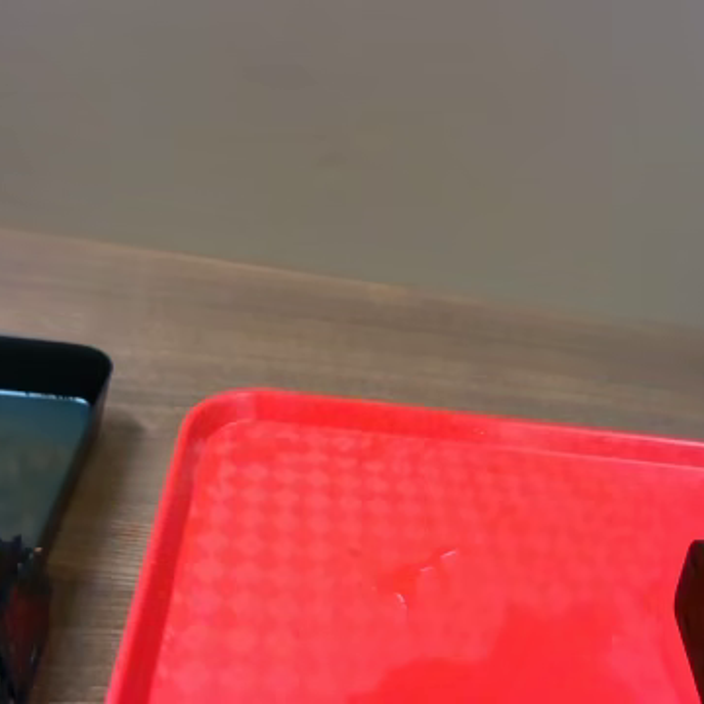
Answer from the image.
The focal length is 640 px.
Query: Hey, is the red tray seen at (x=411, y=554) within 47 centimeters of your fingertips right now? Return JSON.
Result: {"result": true}
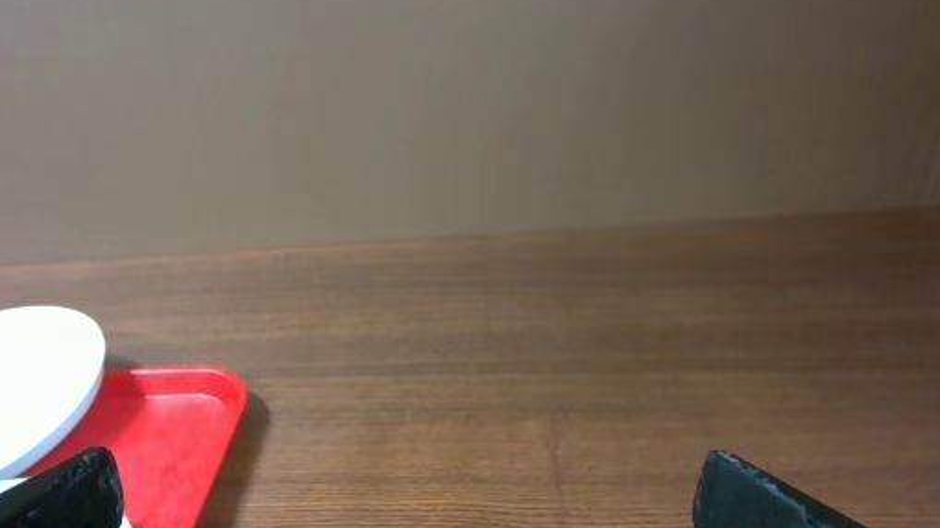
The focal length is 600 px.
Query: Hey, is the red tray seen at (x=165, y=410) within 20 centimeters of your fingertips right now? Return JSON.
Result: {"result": false}
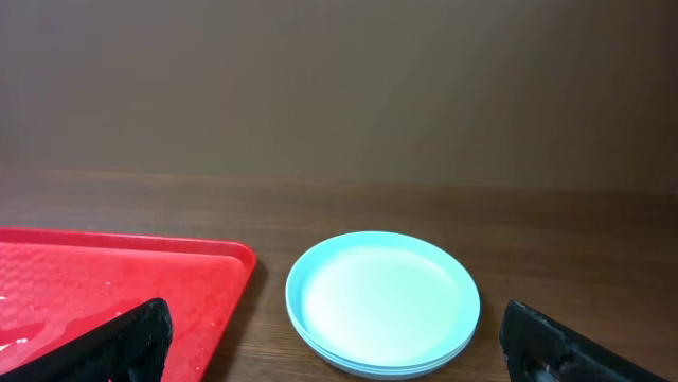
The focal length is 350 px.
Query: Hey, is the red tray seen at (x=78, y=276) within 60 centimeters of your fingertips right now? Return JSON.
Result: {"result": true}
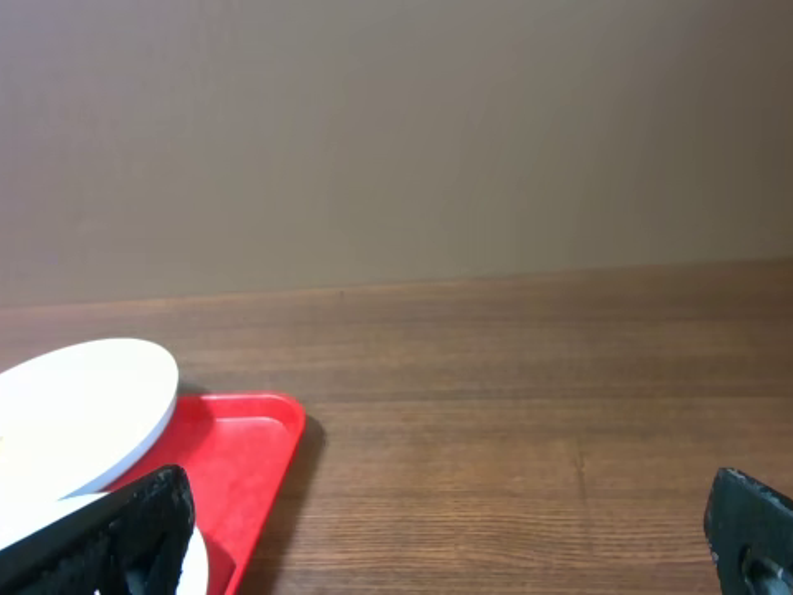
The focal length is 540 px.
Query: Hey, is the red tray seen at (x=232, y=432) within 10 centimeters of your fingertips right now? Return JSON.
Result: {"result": false}
